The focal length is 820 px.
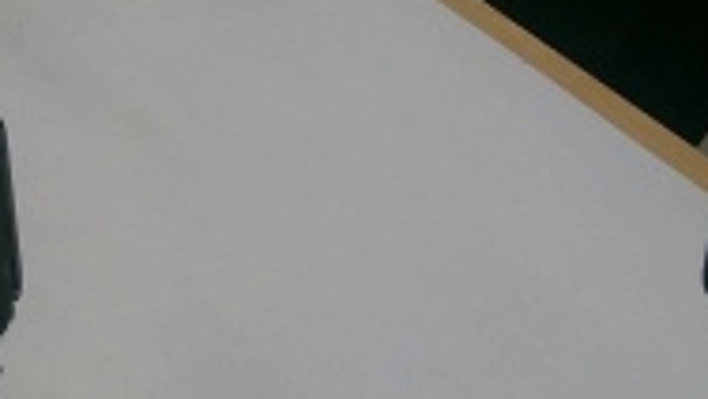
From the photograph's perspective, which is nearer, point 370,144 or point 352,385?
point 352,385

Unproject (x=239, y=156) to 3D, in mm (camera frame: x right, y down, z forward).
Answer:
(-45, -17, 314)

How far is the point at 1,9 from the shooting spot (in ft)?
1.05

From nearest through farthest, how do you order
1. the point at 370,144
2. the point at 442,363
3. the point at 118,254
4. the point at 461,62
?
1. the point at 118,254
2. the point at 442,363
3. the point at 370,144
4. the point at 461,62

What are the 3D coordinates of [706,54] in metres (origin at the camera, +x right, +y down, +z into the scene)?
(0.709, -0.296, 1.683)

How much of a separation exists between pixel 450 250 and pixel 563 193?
94 mm

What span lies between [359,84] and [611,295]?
5.75 inches

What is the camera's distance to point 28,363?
0.21 m

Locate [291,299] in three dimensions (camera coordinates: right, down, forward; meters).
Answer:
(-0.021, 0.032, 0.270)

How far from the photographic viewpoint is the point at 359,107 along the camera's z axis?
37.8 cm

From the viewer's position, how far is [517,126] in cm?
42.8

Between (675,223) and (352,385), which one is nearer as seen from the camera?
(352,385)

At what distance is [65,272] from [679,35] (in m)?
1.69

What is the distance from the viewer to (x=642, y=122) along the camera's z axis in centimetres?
54.8

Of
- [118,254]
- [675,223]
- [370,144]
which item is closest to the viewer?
[118,254]

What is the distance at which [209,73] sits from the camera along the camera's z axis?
13.74 inches

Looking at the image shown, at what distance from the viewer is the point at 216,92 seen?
339 millimetres

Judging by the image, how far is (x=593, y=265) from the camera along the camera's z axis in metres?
0.36

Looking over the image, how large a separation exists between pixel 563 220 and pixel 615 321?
5.7cm

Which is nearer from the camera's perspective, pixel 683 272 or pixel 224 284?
pixel 224 284

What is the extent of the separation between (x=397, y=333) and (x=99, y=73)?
153 millimetres

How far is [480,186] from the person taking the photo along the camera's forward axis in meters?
0.37

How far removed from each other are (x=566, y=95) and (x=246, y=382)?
0.31 metres
